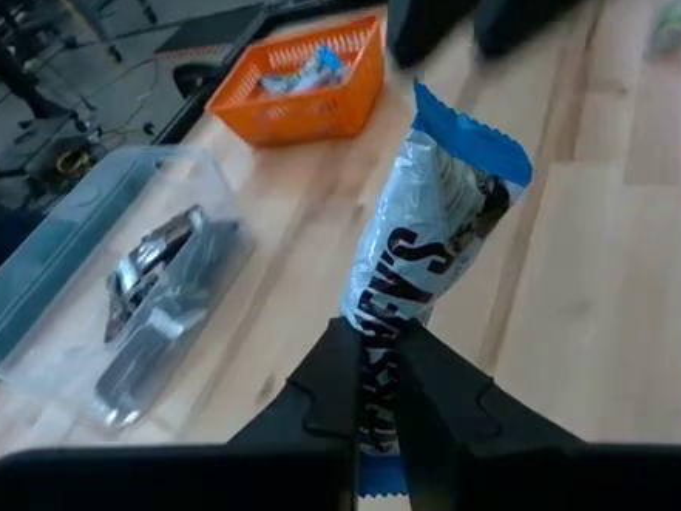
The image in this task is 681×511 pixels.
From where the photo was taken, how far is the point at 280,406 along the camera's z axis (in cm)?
6.8

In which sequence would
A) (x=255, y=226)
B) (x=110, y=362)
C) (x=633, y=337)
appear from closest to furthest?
(x=633, y=337)
(x=110, y=362)
(x=255, y=226)

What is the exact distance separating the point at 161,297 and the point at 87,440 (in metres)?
0.11

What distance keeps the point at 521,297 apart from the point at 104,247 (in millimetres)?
390

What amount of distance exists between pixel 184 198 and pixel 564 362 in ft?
1.22

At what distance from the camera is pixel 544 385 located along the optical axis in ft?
0.80

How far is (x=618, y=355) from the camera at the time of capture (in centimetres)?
23.9

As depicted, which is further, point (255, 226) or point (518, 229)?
point (255, 226)

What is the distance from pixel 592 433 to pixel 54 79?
4818 millimetres

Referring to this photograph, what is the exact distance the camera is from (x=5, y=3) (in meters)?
4.02

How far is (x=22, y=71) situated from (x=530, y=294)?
3857 millimetres

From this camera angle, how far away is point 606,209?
11.57 inches

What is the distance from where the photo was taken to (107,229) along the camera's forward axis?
499 millimetres

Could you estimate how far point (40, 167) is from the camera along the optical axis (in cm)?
288.3

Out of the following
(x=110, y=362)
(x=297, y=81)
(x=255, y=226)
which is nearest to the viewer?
(x=110, y=362)

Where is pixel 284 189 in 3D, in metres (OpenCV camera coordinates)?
(-0.048, -0.057, 0.431)

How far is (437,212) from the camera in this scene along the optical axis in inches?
3.48

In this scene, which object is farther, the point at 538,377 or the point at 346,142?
the point at 346,142

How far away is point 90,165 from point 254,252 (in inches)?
111.81

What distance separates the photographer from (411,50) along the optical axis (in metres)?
0.14

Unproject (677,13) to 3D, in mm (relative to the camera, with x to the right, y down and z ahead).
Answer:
(248, -179, 370)

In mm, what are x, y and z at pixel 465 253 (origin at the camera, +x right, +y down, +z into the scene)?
(23, 0, 92)

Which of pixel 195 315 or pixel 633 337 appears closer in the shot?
pixel 633 337
